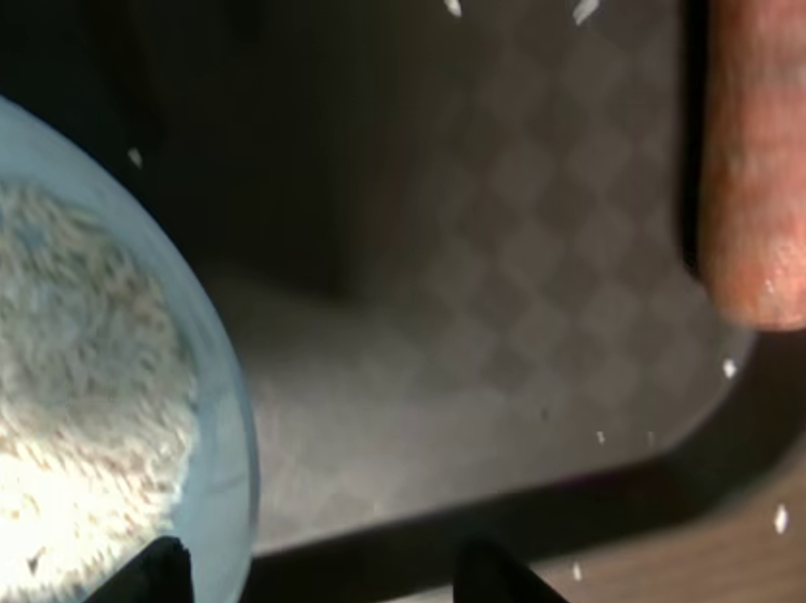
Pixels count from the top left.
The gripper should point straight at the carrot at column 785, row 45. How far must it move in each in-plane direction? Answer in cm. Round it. 8 cm right, then 7 cm up
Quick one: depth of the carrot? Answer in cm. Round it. 11 cm
